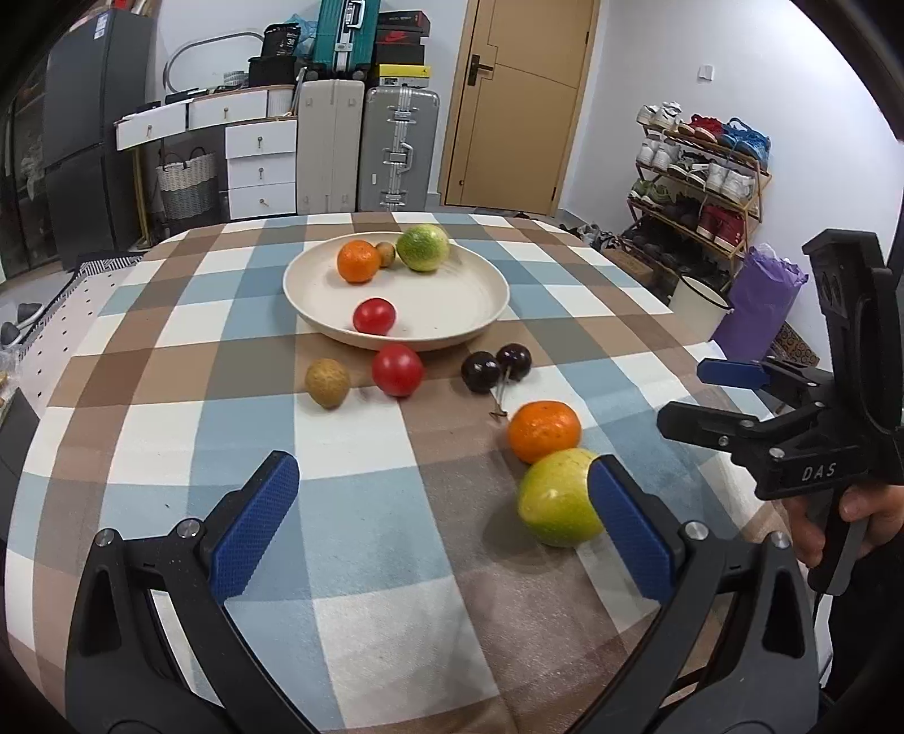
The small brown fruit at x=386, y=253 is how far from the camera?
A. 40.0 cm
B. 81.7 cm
A. 40.0 cm
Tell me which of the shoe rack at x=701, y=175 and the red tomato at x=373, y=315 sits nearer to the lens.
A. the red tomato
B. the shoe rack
A. the red tomato
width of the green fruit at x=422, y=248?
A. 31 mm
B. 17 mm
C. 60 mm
C. 60 mm
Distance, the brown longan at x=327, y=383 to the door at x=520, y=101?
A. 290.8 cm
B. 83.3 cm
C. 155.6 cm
A. 290.8 cm
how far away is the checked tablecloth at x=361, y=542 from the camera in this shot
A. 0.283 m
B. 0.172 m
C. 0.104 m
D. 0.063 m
B. 0.172 m
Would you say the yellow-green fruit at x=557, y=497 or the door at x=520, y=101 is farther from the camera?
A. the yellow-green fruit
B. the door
B. the door
